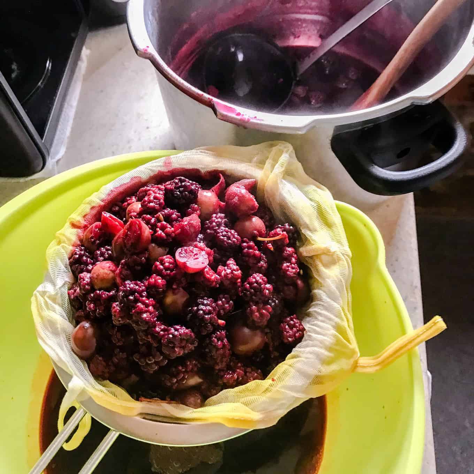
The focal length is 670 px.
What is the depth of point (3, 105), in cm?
53.7
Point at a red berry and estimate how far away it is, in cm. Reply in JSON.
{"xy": [246, 339], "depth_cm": 43.1}
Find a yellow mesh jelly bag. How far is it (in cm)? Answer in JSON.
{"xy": [319, 315], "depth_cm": 45.1}
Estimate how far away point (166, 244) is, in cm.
44.1
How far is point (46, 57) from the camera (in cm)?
64.3
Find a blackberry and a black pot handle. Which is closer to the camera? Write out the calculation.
Blackberry: pixel (239, 374), depth: about 43.4 cm
Black pot handle: pixel (402, 149), depth: about 51.3 cm
Comparison: 43.4 < 51.3
Closer to the camera: blackberry
